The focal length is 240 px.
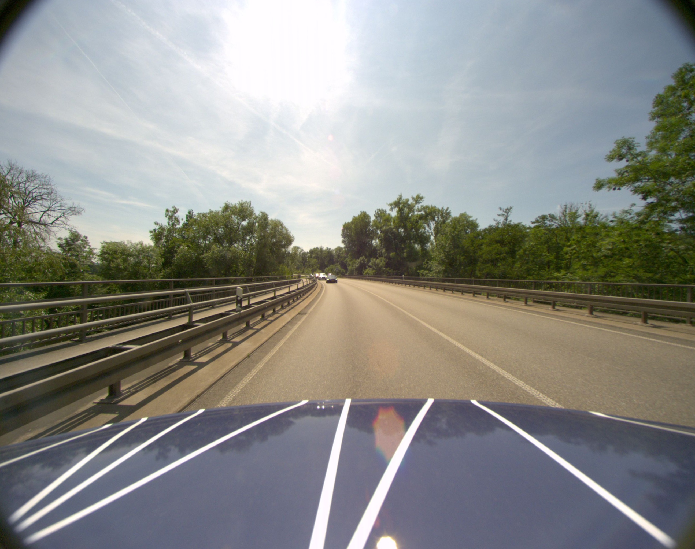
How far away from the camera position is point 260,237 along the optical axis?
38.6 metres

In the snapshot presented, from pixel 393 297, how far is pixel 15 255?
54.3ft

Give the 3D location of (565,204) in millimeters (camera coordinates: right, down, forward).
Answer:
(46301, -15537, 52127)

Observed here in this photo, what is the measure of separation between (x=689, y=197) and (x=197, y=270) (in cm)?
4161

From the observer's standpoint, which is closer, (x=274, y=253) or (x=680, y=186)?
(x=680, y=186)

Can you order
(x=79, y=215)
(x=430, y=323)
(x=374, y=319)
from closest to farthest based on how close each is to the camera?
1. (x=430, y=323)
2. (x=374, y=319)
3. (x=79, y=215)

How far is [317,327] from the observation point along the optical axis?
780cm

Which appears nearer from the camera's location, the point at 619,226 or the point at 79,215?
the point at 619,226

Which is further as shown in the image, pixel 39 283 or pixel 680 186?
pixel 680 186

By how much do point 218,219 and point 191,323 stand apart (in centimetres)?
3340

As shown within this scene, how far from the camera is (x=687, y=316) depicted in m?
5.18

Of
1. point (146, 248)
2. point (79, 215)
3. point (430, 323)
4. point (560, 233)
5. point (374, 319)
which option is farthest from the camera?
point (560, 233)

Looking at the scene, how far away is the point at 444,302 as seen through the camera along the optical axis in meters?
12.9

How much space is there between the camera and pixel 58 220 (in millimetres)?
40069

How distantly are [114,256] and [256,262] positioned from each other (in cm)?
1613

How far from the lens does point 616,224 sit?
12910 mm

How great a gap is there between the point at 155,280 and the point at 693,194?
46044 mm

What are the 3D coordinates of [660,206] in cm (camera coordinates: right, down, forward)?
(1388, -314, 1086)

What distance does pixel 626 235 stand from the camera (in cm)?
1444

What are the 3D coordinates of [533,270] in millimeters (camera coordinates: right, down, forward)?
(30066, -1160, 39618)

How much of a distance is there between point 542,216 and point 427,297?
5122 centimetres

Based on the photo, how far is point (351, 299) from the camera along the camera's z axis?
16.0m

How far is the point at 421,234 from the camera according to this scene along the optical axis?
78408 millimetres
